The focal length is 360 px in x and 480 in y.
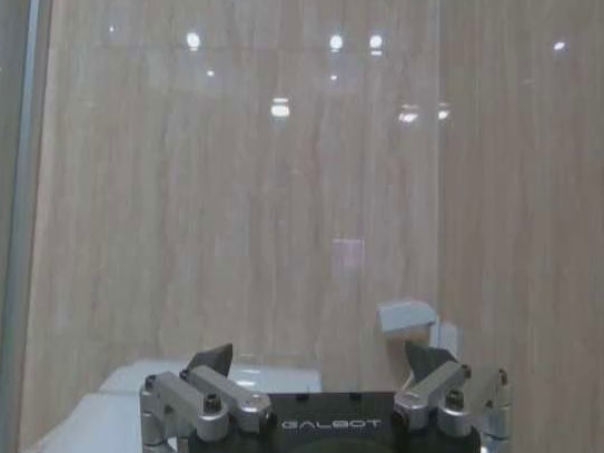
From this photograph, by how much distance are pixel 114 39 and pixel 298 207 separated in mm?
610

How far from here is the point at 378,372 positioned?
895mm

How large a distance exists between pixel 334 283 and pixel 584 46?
2.062 feet

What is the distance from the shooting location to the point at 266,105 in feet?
3.147

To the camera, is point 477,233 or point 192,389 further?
point 477,233

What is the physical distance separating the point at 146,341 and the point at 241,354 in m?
0.255

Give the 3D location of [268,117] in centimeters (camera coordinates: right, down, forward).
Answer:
(-8.7, -21.4, 95.7)

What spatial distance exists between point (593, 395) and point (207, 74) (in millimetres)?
932

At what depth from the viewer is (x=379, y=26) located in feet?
3.122

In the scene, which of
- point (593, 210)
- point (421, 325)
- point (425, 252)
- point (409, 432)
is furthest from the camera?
point (425, 252)

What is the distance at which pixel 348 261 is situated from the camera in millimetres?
918

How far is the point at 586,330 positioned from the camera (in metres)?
0.363

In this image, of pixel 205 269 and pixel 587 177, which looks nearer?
pixel 587 177

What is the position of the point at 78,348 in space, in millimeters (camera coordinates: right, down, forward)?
(-592, 243, 950)

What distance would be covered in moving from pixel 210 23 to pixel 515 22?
0.733 m

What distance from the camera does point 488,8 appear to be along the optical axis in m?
0.639

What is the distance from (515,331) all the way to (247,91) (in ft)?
2.446

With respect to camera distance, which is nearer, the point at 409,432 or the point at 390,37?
the point at 409,432

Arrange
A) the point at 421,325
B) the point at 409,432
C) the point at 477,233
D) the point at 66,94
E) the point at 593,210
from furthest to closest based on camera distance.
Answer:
1. the point at 66,94
2. the point at 421,325
3. the point at 477,233
4. the point at 593,210
5. the point at 409,432

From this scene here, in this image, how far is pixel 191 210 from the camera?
37.79 inches

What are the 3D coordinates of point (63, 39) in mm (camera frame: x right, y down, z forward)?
(-653, -384, 1007)

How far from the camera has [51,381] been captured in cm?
94.5

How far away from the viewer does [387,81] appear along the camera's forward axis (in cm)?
94.0
